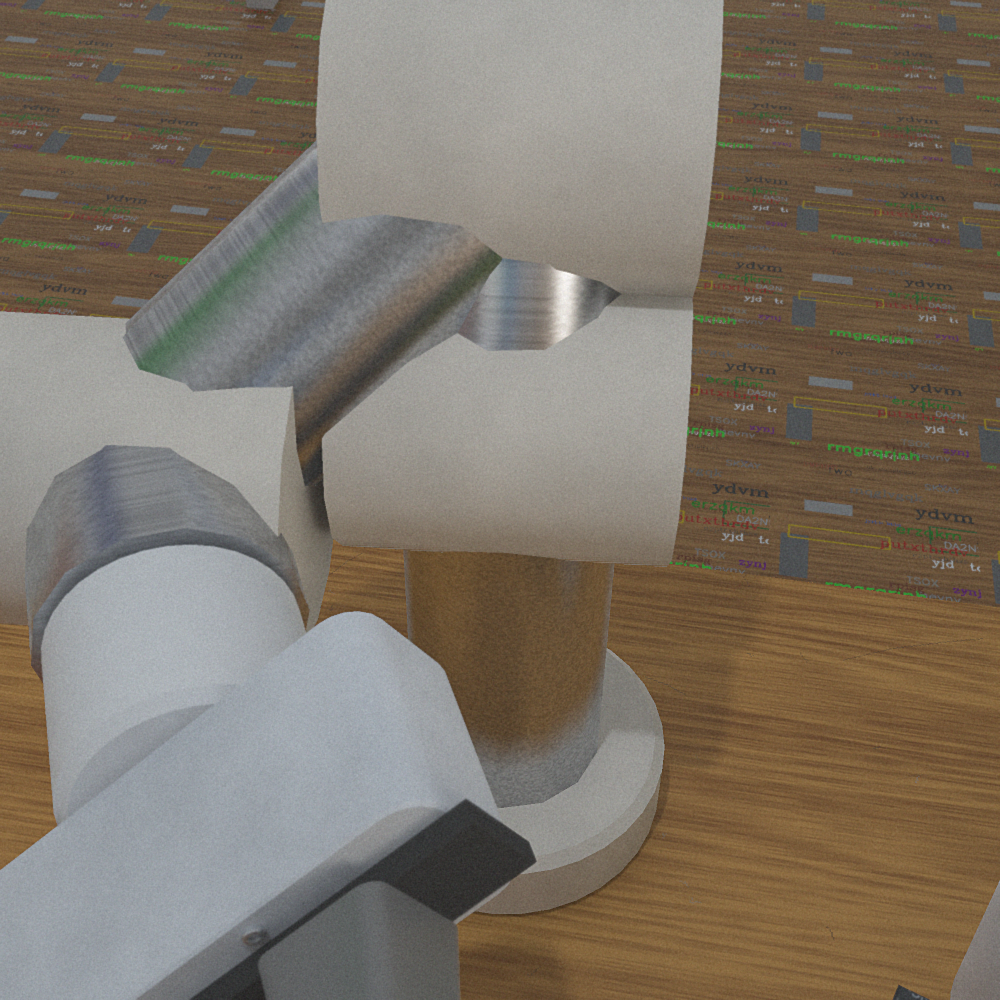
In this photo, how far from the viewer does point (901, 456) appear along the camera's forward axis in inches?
65.46

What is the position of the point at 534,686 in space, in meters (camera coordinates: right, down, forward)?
(0.012, 0.062, 0.478)

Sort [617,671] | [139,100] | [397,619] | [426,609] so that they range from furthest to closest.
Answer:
[139,100] → [397,619] → [617,671] → [426,609]

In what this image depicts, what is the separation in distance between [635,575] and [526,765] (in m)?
0.169

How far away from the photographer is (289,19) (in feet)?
8.097

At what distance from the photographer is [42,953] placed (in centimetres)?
30.0

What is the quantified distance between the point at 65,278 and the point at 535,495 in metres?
1.642

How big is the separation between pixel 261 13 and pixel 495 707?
7.341 feet

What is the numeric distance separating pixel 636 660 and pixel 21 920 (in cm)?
35.1

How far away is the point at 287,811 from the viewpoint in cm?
28.2

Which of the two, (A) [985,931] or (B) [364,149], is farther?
(A) [985,931]

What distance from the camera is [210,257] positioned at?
393mm

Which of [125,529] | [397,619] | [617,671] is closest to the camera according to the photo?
[125,529]

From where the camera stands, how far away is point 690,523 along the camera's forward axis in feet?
5.181

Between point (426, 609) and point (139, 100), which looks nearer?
point (426, 609)

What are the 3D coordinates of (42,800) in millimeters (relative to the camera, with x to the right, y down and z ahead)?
(-181, 119, 566)

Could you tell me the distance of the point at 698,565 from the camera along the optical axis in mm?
1533

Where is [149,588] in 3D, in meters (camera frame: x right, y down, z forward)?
(-0.083, 0.021, 0.338)

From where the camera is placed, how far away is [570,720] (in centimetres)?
50.2

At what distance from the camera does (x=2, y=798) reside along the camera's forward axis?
56.7cm

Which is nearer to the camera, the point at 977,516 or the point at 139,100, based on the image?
the point at 977,516

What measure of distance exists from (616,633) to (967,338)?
52.79 inches

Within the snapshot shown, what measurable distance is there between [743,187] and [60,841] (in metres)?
1.901
